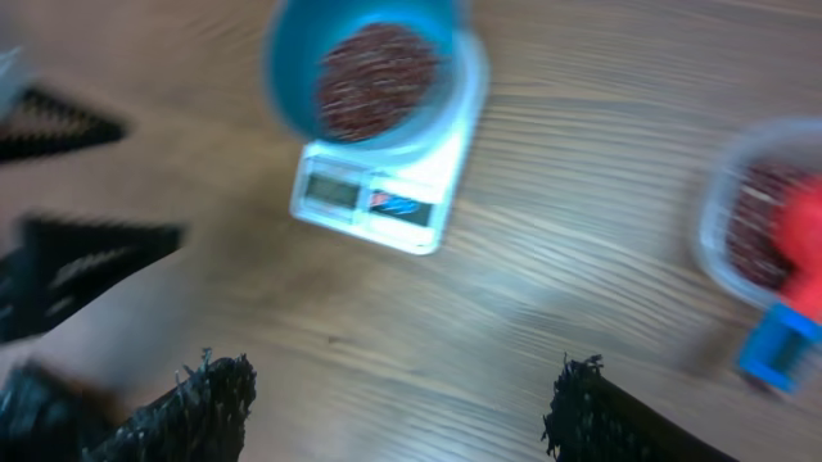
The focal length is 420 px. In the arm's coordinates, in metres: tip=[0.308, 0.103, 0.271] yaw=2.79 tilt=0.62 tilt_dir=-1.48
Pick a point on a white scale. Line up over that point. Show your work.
White scale: at (380, 200)
Spot straight below the gripper: (503, 309)
Error right in the picture ≈ -0.109 m
Error up in the picture ≈ 0.097 m
Picture right, in the arm's axes = (cos(yaw), sin(yaw)) = (cos(2.79), sin(2.79)) = (-0.939, 0.344)
Picture up, in the arm's axes = (-sin(yaw), cos(yaw)) = (-0.344, -0.939)
Move = error right × picture right + error up × picture up = -0.109 × (-0.939, 0.344) + 0.097 × (-0.344, -0.939) = (0.069, -0.129) m
Goal = tip + move = (0.308, 0.103) + (0.069, -0.129) = (0.377, -0.026) m
Length of the move = √(0.069² + (-0.129)²) = 0.146 m
Already lined up (within 0.02 m)? 0.146 ≥ 0.02, so no
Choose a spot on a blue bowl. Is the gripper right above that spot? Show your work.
Blue bowl: at (315, 23)
Spot straight below the gripper: (503, 309)
Error right in the picture ≈ -0.157 m
Error up in the picture ≈ 0.253 m
Picture right, in the arm's axes = (cos(yaw), sin(yaw)) = (cos(2.79), sin(2.79)) = (-0.939, 0.344)
Picture up, in the arm's axes = (-sin(yaw), cos(yaw)) = (-0.344, -0.939)
Move = error right × picture right + error up × picture up = -0.157 × (-0.939, 0.344) + 0.253 × (-0.344, -0.939) = (0.060, -0.292) m
Goal = tip + move = (0.308, 0.103) + (0.060, -0.292) = (0.368, -0.189) m
Length of the move = √(0.060² + (-0.292)²) = 0.298 m
Lined up (within 0.02 m)? 0.298 ≥ 0.02, so no
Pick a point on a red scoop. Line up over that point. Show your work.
Red scoop: at (798, 230)
Spot straight below the gripper: (503, 309)
Error right in the picture ≈ 0.188 m
Error up in the picture ≈ 0.057 m
Picture right, in the arm's axes = (cos(yaw), sin(yaw)) = (cos(2.79), sin(2.79)) = (-0.939, 0.344)
Picture up, in the arm's axes = (-sin(yaw), cos(yaw)) = (-0.344, -0.939)
Move = error right × picture right + error up × picture up = 0.188 × (-0.939, 0.344) + 0.057 × (-0.344, -0.939) = (-0.196, 0.011) m
Goal = tip + move = (0.308, 0.103) + (-0.196, 0.011) = (0.112, 0.114) m
Length of the move = √((-0.196)² + 0.011²) = 0.196 m
Already lined up (within 0.02 m)? 0.196 ≥ 0.02, so no
